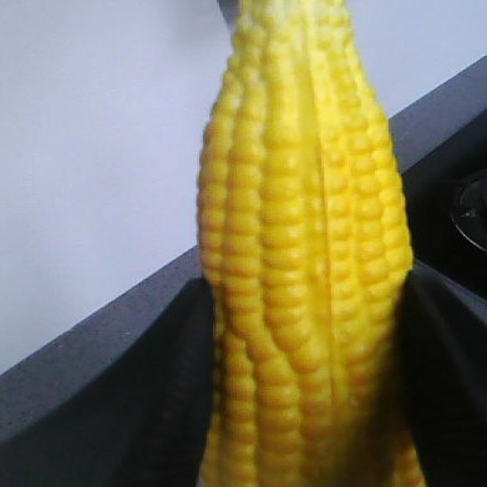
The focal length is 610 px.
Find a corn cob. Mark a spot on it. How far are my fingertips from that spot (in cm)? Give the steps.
Where the fingertips would meet: pixel (307, 315), depth ≈ 12.0 cm
Corn cob: pixel (303, 202), depth ≈ 10.2 cm
Forward = object depth - fingertip depth = 10.2 - 12.0 = -1.8 cm
Right of the fingertips ≈ -0.1 cm
Down from the fingertips ≈ -2.3 cm
Straight-line distance = √(forward² + right² + down²) = √((-1.8)² + (-0.1)² + (-2.3)²) = 2.9 cm
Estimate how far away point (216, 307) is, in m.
0.11
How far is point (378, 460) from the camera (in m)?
0.11
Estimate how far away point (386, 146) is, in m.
0.11
